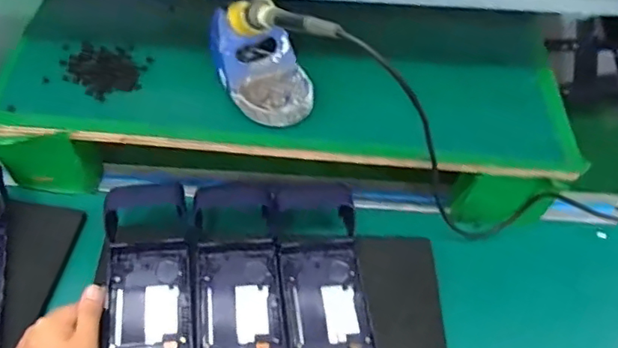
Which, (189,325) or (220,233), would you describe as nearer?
(189,325)

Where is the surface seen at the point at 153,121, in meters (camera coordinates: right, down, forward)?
(-0.158, -0.053, 0.550)

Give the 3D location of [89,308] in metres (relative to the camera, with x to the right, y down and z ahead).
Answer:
(-0.195, 0.119, 0.471)

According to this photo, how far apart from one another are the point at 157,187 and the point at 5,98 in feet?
0.571

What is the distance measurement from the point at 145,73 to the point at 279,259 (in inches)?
9.43

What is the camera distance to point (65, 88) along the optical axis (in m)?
0.554

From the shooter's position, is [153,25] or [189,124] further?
[153,25]

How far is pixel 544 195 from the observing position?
576 mm

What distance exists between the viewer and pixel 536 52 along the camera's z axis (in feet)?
2.220

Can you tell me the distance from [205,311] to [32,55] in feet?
1.072

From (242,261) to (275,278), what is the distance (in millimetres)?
38

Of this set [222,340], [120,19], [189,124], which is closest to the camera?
[222,340]

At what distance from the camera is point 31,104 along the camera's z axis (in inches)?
21.03

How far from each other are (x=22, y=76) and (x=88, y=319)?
0.263 meters

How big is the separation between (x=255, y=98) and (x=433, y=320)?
0.281m

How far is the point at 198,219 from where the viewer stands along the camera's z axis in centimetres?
56.1

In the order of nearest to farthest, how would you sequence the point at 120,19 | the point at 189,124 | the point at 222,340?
1. the point at 222,340
2. the point at 189,124
3. the point at 120,19

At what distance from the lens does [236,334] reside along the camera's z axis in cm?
50.5

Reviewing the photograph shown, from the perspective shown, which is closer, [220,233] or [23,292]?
[23,292]

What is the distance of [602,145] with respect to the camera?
29.48 inches

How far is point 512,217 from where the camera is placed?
59.9 cm

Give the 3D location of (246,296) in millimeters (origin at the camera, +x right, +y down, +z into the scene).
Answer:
(-61, 119, 527)

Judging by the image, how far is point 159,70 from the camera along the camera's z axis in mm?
581
